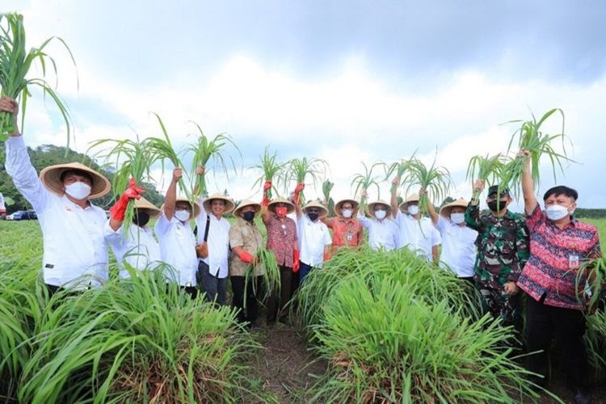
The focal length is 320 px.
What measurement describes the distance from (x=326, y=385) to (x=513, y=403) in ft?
3.95

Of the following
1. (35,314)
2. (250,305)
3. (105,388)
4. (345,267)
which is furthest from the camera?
(250,305)

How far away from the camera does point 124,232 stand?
295 centimetres

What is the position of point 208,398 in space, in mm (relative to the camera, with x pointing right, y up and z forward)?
(-627, -1311, 2145)

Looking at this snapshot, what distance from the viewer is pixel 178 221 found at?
3.89 m

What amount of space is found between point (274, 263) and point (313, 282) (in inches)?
25.1

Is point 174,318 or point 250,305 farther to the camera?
point 250,305

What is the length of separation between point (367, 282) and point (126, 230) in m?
2.23

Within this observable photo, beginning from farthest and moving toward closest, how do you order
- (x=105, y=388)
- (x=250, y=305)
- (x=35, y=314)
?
1. (x=250, y=305)
2. (x=35, y=314)
3. (x=105, y=388)

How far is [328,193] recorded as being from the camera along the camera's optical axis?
5328mm

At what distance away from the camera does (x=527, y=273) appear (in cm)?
305

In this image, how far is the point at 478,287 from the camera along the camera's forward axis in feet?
11.7

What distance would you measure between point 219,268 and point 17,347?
99.6 inches

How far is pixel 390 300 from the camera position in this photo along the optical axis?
7.91 ft

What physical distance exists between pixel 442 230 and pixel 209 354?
3.51 m

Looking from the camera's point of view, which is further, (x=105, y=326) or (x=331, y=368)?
(x=331, y=368)

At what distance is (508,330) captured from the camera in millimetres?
2490

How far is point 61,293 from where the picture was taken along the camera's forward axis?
2182 mm

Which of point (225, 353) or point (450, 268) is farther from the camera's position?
point (450, 268)

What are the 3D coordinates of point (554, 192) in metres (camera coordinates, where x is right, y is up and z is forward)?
(2.35, 0.09, 3.00)

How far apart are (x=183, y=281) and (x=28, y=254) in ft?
5.81

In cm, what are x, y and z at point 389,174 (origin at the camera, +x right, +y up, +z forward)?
(123, 40, 457)

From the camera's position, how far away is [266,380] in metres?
2.98
